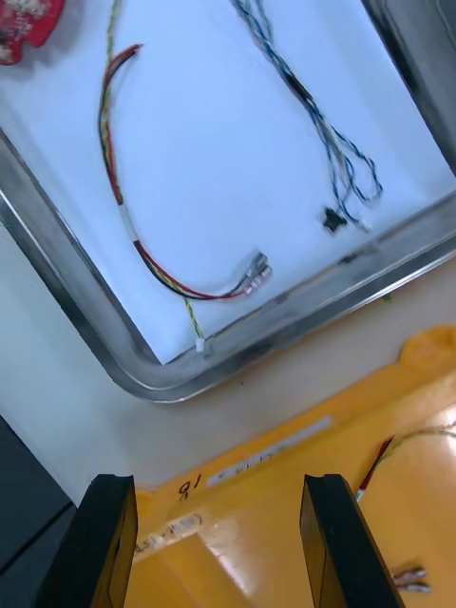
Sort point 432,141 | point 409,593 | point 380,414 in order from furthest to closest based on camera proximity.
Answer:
point 409,593 → point 432,141 → point 380,414

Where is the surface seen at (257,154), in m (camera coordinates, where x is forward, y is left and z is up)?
(0.222, -0.023, 0.089)

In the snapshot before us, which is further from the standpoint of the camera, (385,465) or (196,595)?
(196,595)

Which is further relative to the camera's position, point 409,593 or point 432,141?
point 409,593

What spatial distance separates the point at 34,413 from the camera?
28.3 centimetres

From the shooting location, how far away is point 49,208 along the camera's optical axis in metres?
0.235

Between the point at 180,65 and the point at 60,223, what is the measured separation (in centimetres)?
12.0

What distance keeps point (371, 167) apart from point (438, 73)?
53 millimetres

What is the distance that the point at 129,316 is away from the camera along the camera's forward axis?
0.251 m

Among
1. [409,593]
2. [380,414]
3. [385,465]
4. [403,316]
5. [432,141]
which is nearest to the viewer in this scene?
[380,414]

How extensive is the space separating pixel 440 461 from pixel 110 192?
287 millimetres

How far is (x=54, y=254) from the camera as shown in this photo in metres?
0.224

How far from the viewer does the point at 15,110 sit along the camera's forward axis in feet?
0.746

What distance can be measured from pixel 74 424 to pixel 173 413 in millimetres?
78

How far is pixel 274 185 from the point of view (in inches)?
8.86

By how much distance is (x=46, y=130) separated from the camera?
0.750 feet

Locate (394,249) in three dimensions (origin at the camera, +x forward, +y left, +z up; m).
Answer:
(0.212, -0.100, 0.031)

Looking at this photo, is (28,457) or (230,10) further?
(28,457)

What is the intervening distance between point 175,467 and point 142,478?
29 millimetres

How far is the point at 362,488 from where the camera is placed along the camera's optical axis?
10.46 inches

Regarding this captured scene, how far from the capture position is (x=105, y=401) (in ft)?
0.901

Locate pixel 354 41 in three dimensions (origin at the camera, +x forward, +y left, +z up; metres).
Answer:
(0.204, -0.074, 0.145)

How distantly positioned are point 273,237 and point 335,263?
0.042 meters
